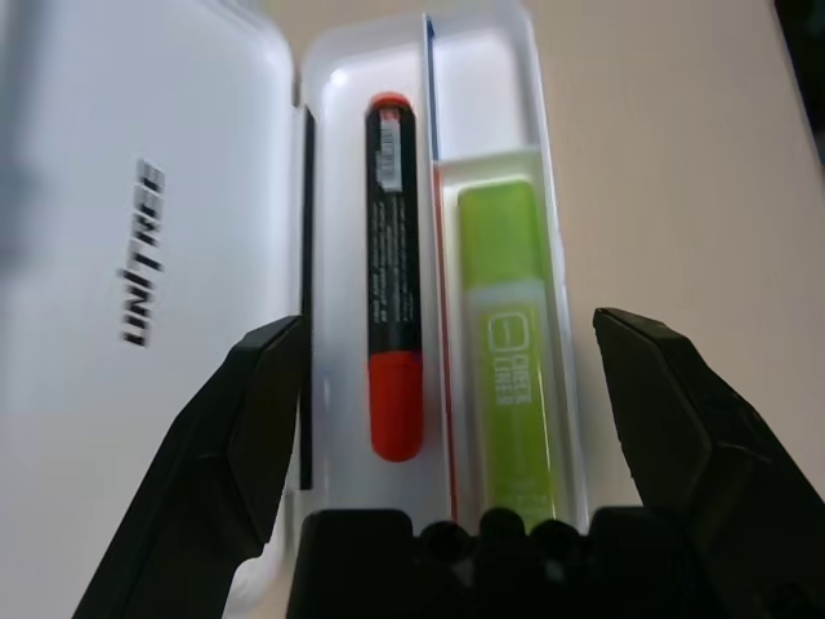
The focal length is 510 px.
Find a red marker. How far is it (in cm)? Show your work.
Location: (393, 289)
Opposite edges: (388, 94), (398, 460)
Size in the image = √((398 - 388)² + (460 - 94)²) = 366 px
Physical size ≈ 12.3 cm
Depth = focal length × physical size / size in the image = 510 × 12.3 / 366 = 17.1 cm
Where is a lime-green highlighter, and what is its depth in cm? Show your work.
Location: (505, 276)
Opposite edges: (469, 357), (549, 353)
Size in the image = √((549 - 469)² + (357 - 353)²) = 80 px
Physical size ≈ 2.4 cm
Depth = focal length × physical size / size in the image = 510 × 2.4 / 80 = 15.3 cm
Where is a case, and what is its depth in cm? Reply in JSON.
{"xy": [182, 196], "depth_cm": 15.2}
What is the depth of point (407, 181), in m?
0.171
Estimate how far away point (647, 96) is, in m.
0.175
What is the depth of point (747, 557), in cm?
7.1
